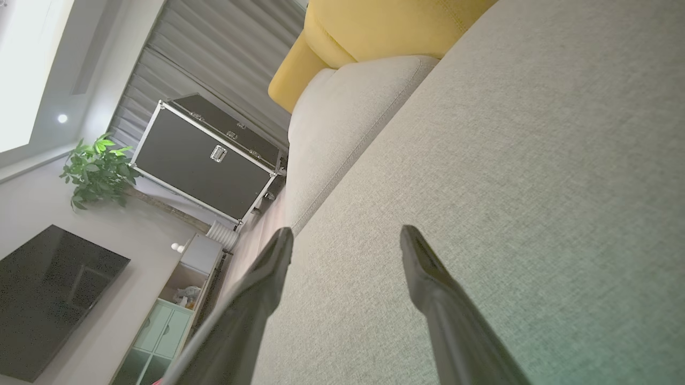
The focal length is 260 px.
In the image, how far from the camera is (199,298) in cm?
245.1

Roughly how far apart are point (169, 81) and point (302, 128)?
2.985 m

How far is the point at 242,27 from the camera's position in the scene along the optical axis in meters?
3.008

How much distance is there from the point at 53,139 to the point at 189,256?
2038mm

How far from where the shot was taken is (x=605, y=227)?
0.399 ft

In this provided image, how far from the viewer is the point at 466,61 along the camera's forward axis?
30.8 centimetres

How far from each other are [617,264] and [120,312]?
3033mm

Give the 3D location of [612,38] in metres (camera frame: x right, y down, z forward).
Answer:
(0.181, -0.118, 0.165)

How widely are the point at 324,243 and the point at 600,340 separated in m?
0.263

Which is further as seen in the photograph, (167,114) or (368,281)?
(167,114)

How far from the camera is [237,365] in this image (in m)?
0.064

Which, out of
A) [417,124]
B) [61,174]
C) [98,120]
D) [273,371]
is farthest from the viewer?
[98,120]

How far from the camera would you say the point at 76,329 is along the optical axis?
6.012 ft

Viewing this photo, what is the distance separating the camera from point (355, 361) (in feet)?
0.641

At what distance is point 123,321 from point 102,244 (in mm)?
891

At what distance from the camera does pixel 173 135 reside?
238.3cm

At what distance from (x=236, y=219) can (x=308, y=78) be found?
1.642 m

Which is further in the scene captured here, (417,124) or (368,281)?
(417,124)

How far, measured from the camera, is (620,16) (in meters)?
0.168

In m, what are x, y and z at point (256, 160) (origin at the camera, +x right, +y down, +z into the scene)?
(-0.862, -0.528, 2.614)

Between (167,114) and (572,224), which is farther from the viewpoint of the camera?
(167,114)

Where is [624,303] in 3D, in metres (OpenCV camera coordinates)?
(0.118, 0.038, 0.105)

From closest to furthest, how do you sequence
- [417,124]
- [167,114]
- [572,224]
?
[572,224]
[417,124]
[167,114]
